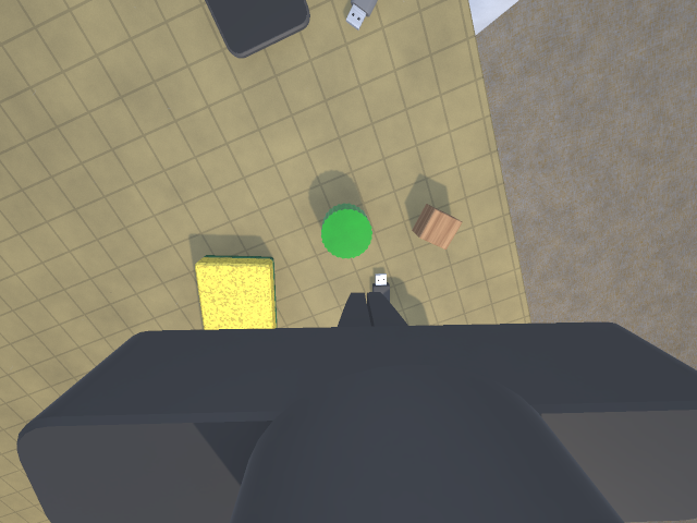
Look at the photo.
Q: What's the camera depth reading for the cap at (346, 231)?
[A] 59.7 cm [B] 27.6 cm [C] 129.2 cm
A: B
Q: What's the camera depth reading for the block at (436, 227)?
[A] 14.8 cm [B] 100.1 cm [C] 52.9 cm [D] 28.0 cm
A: D
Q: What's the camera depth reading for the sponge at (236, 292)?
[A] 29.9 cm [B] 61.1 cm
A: A
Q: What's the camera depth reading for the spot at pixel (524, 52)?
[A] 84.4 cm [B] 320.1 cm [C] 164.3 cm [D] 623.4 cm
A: A
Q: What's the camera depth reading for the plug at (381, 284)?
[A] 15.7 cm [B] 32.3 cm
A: B
